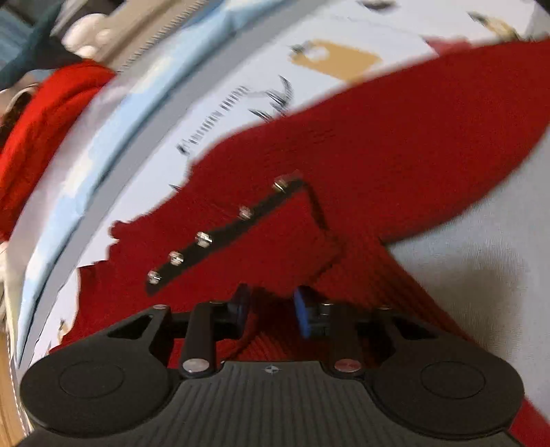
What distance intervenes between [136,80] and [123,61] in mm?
530

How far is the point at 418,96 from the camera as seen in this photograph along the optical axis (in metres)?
0.172

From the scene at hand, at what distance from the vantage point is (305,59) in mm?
272

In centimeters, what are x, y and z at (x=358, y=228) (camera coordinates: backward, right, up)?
(-14.5, 4.9, 0.1)

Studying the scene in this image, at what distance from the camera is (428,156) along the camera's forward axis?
0.500ft

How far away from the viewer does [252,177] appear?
199 mm

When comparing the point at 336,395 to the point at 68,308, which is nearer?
the point at 336,395

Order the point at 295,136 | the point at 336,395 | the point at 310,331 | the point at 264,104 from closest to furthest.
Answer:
1. the point at 336,395
2. the point at 310,331
3. the point at 295,136
4. the point at 264,104

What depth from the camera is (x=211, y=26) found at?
39.0 cm

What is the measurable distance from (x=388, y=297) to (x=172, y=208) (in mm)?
191

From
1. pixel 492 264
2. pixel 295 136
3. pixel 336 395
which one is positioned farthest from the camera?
pixel 295 136

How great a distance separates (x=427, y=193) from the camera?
0.148 meters

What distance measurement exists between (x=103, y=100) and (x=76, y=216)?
270mm

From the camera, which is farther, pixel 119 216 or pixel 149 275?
pixel 119 216

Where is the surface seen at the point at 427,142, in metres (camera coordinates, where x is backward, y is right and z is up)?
(-0.156, 0.111, 0.064)

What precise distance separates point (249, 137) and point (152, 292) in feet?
0.528

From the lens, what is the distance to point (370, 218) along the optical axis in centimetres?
14.7

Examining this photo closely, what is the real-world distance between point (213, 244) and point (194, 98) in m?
0.286

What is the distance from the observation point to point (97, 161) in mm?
433

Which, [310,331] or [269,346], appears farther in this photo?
[269,346]

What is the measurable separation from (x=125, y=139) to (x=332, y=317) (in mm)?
478

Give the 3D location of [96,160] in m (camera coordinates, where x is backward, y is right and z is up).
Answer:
(-0.436, -0.373, 0.146)

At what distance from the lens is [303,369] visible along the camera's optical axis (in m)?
0.057
